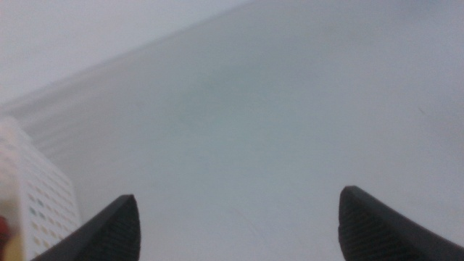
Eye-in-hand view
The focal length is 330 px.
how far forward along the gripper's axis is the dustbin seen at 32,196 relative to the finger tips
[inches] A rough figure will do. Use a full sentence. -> The dustbin seen at 32,196 lies ahead of the gripper tips, along the gripper axis, by 7 in.
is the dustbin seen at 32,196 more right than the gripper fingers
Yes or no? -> no
